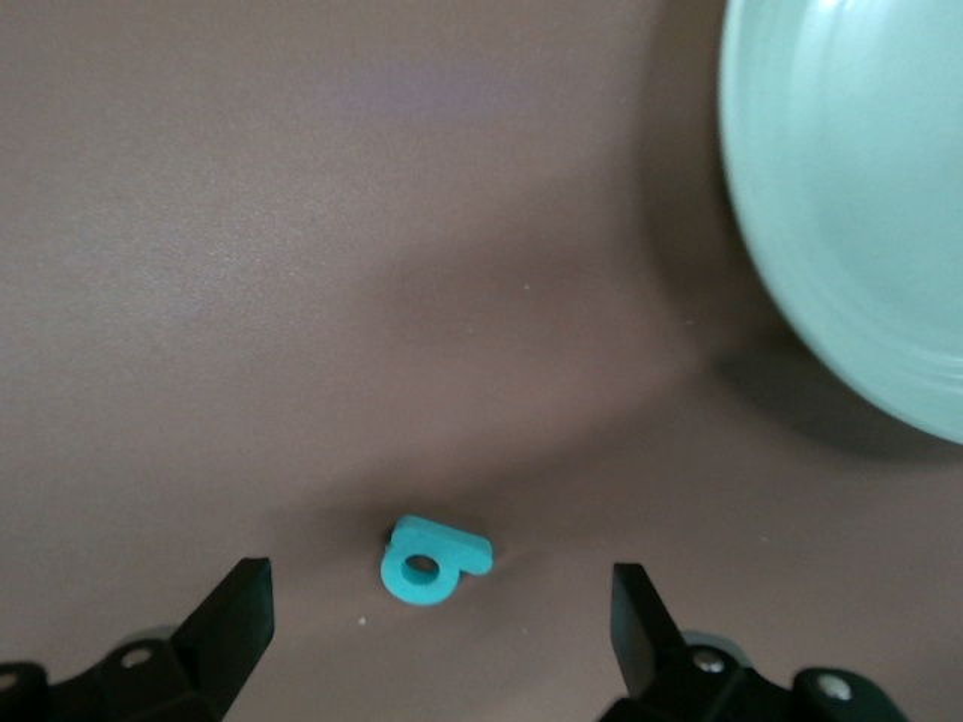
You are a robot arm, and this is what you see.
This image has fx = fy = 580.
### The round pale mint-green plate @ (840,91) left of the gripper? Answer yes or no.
no

